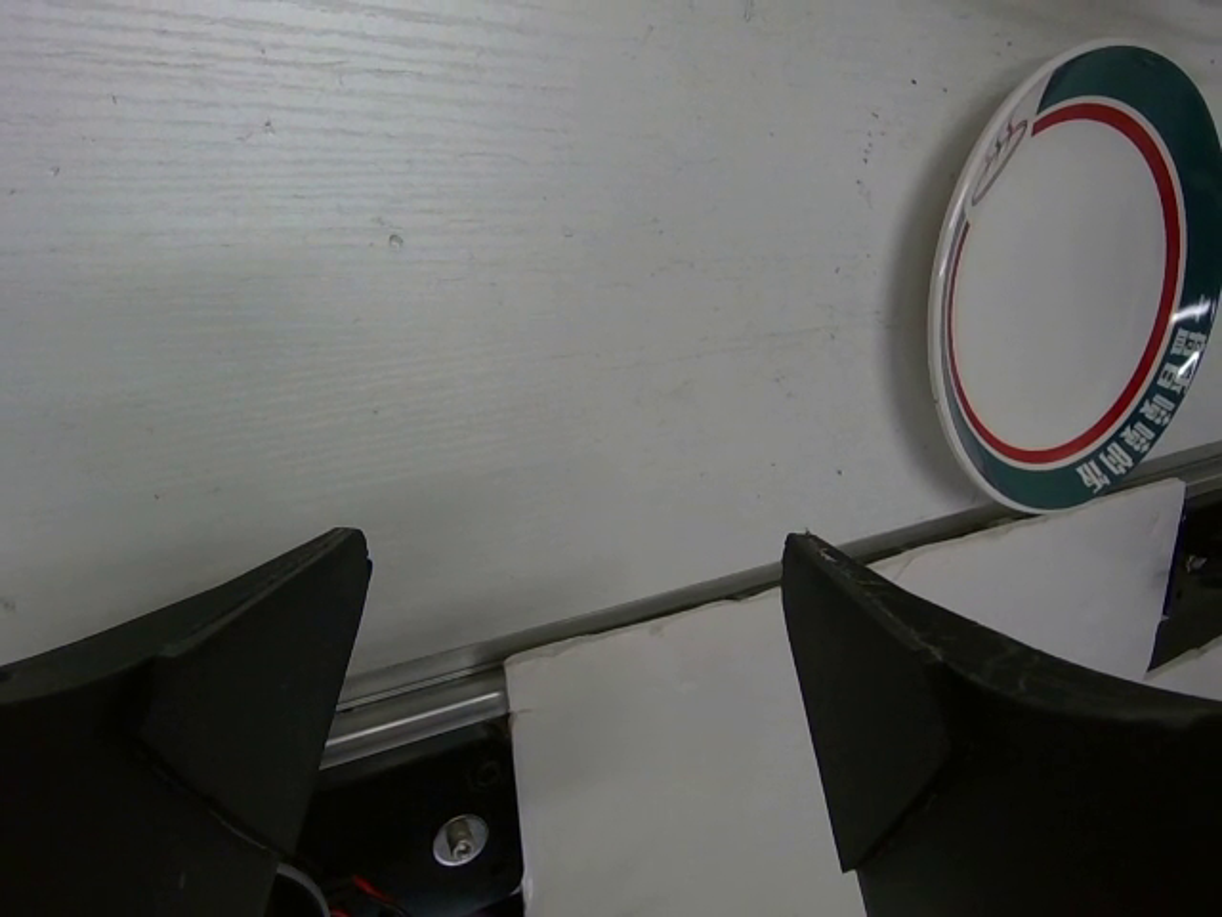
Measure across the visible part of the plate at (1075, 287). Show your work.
Physical span ≈ 19.7 cm
Opposite edges: (1075, 50), (1075, 505)
Span in the image = 505 − 50 = 455 px
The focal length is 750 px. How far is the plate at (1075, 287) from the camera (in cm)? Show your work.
Distance from the camera = focal length × physical span / span in the image = 750 × 19.7 / 455 = 32.5 cm
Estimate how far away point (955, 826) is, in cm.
7.9
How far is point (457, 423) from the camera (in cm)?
23.3
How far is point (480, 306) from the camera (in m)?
0.228
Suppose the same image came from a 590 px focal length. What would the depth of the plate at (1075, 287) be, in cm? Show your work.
Distance from the camera = focal length × physical span / span in the image = 590 × 19.7 / 455 = 25.5 cm
